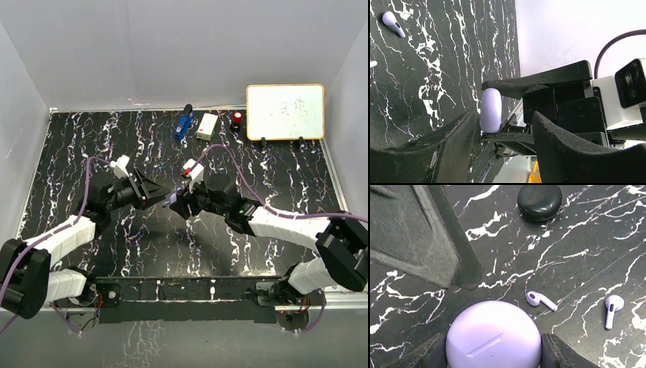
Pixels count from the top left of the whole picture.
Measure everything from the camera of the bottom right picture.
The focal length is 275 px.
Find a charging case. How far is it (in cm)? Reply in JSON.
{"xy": [494, 357], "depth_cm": 13.1}
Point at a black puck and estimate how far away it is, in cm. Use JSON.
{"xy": [539, 199], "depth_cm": 29.1}
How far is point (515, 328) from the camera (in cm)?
13.1
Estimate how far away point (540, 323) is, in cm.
27.3
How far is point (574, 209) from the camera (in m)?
0.305
